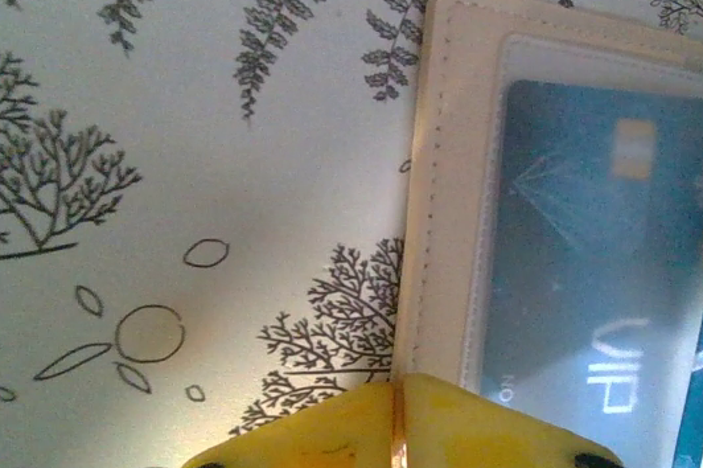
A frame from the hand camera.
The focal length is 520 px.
Prompt: Which vertical way does the arm shift, in its camera's picture, to aim straight at the blue credit card near 596,278? Answer in JSON.
Response: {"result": "up"}

Prompt: I want to point straight at the cream wallet near 451,159. In my camera view, up or down? Answer in JSON.
Response: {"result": "up"}

Prompt: Looking at this frame, should the TCP go left to align with the blue credit card near 596,278? Answer in JSON.
Response: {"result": false}

Prompt: How much distance separates the camera from the blue credit card near 596,278, in mm? Answer in JSON.
Response: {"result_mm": 109}

Prompt: Which way is the cream wallet near 451,159 from the fingertips, left or right, and how far, in mm? Answer in JSON. Positive means right.
Response: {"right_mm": 9}

Prompt: How far forward must the end effector still travel before its fingertips come level with the cream wallet near 451,159, in mm? Answer in JSON.
Response: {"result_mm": 18}

